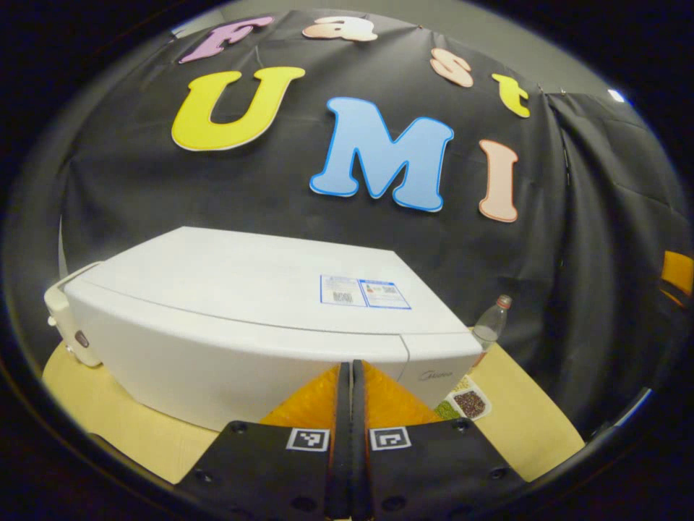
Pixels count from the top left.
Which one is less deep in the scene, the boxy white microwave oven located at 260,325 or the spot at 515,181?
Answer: Looks like the boxy white microwave oven located at 260,325.
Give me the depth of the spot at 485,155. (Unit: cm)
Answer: I'd say 55.2 cm.
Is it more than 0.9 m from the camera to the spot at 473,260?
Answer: no
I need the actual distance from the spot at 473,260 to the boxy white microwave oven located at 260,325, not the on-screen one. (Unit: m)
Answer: Somewhere around 0.659 m.
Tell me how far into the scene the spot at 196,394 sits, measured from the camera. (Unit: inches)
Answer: It's about 5.8 in away.
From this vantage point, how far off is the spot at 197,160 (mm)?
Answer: I'd say 431 mm.
